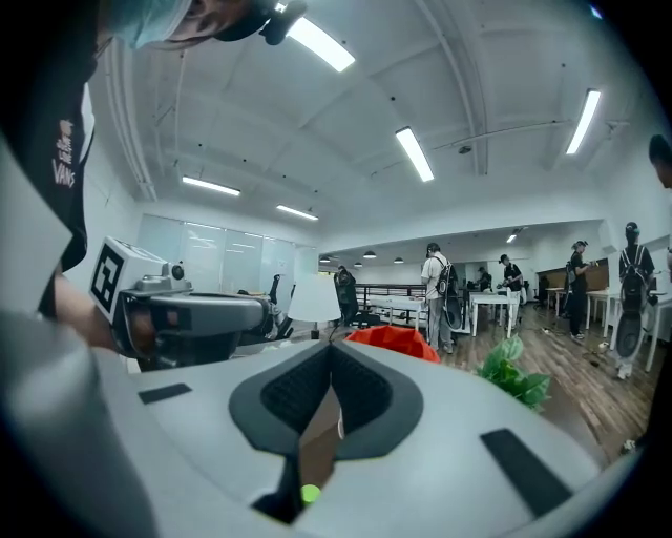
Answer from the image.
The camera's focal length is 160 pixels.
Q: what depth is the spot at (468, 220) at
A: 8.8 ft
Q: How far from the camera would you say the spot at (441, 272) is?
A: 6.7 ft
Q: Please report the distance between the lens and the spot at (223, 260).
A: 12.0 ft
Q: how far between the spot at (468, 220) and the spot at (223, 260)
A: 19.4 ft
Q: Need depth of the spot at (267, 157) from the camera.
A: 9.9 ft
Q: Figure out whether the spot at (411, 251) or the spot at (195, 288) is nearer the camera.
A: the spot at (195, 288)
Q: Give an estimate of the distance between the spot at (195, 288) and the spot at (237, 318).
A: 14.7 ft
